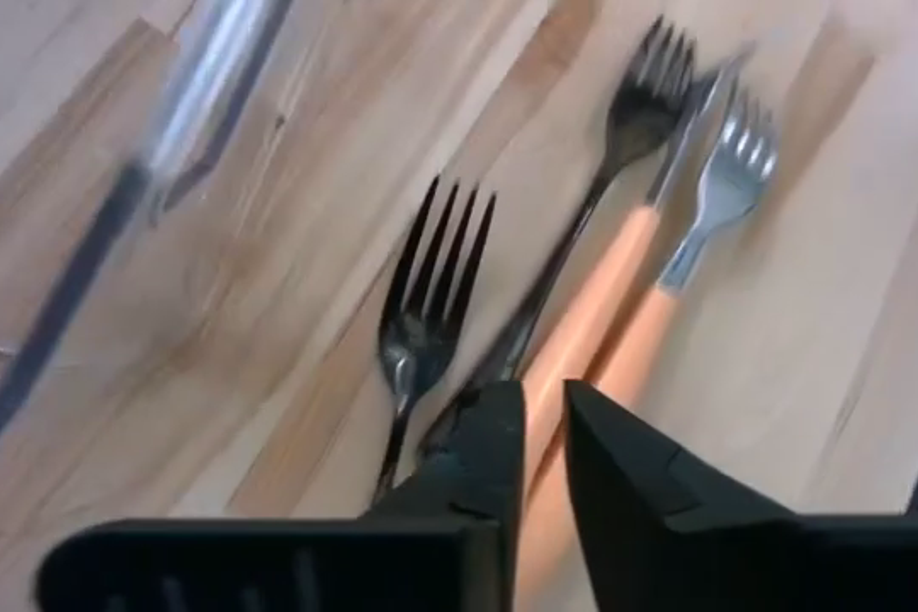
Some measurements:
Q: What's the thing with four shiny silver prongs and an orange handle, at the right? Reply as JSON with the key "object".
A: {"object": "fork"}
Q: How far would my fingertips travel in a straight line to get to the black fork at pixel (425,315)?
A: 6.7 centimeters.
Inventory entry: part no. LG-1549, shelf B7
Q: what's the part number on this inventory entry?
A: The part number is LG-1549.
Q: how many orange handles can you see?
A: There are two orange handles in view.
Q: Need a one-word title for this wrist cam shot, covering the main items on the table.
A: Cutlery
